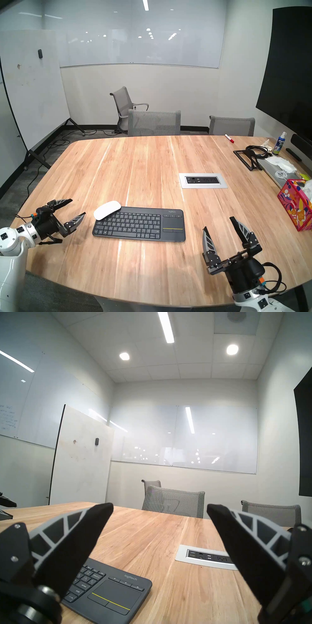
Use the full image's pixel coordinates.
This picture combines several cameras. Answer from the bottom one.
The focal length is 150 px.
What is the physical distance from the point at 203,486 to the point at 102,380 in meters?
2.968

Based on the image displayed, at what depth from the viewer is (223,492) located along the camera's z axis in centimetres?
258.6

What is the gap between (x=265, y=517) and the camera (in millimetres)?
955

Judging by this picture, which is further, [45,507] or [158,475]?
[158,475]

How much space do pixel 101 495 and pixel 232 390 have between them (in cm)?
324.2

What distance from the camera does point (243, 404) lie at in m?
2.638

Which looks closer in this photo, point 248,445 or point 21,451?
point 21,451

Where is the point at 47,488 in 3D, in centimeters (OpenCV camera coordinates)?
(-157.8, 30.1, 208.4)

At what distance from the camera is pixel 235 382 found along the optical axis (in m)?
2.731

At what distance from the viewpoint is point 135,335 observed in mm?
2170

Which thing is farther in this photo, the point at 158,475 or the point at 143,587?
the point at 158,475

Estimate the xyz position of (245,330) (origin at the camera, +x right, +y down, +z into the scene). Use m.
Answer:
(1.263, -1.942, 1.690)

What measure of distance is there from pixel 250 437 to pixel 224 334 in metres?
1.718

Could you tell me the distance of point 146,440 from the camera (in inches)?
122.89

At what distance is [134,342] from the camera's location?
232.0 centimetres

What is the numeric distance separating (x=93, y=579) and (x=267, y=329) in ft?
9.965

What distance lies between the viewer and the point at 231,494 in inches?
99.97
